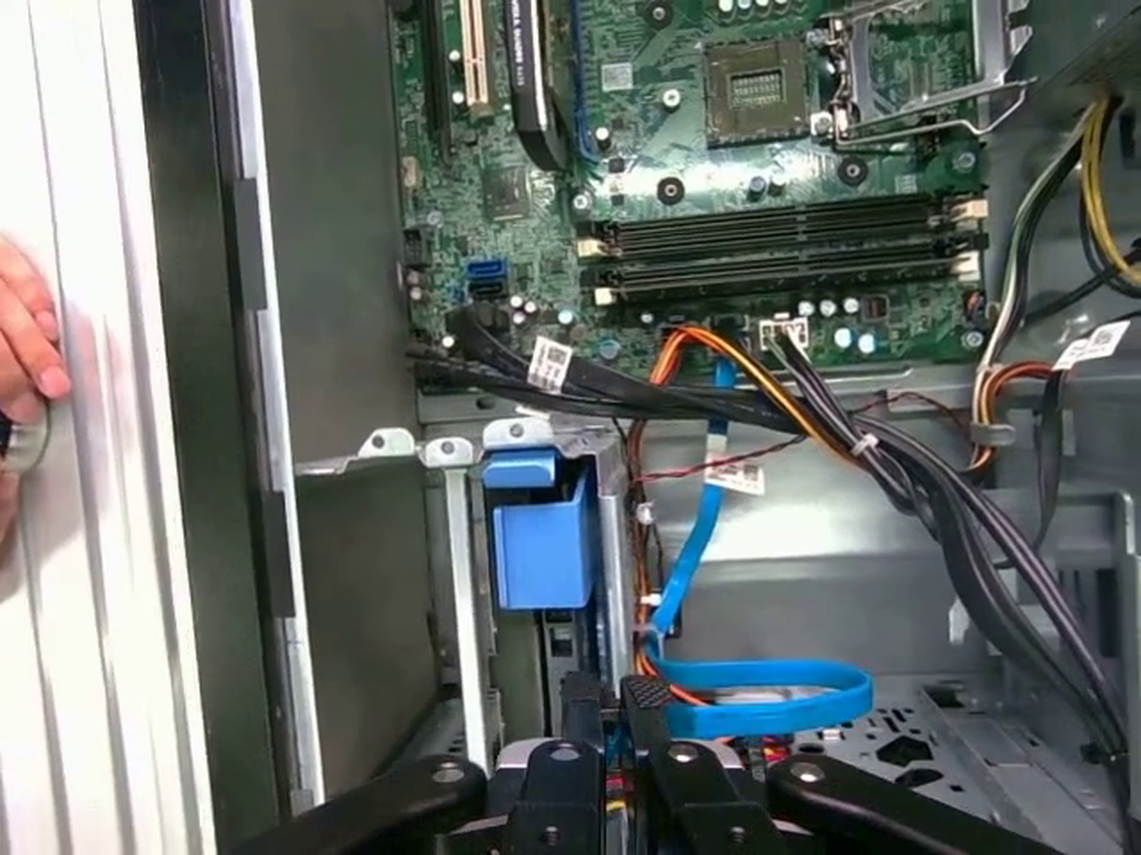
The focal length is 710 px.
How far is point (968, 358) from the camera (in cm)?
29.0
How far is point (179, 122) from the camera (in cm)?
16.6
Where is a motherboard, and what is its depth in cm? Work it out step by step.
Position in the image: (628, 170)
Edges: (402, 187), (983, 187)
Apparent size = 983 − 402 = 581 px
Real size ≈ 24.5 cm
Distance from the camera = focal length × real size ÷ apparent size = 710 × 24.5 ÷ 581 = 29.9 cm
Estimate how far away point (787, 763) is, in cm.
11.0
